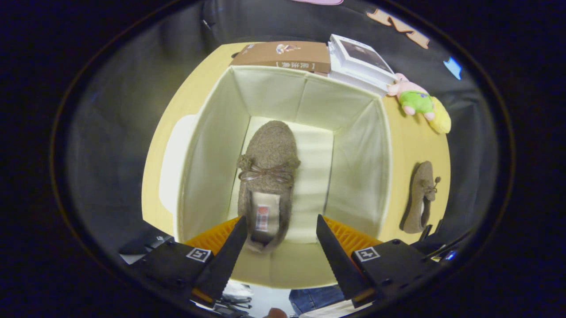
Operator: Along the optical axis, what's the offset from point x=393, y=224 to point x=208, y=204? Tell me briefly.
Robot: Something like -9.6 cm.
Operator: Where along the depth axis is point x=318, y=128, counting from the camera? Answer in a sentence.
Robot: The depth is 27.8 cm.
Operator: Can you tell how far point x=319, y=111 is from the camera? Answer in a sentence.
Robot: Its depth is about 21.5 cm.
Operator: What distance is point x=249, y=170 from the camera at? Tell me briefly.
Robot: About 19.2 cm.
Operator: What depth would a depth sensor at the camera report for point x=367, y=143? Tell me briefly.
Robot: 16.2 cm from the camera.
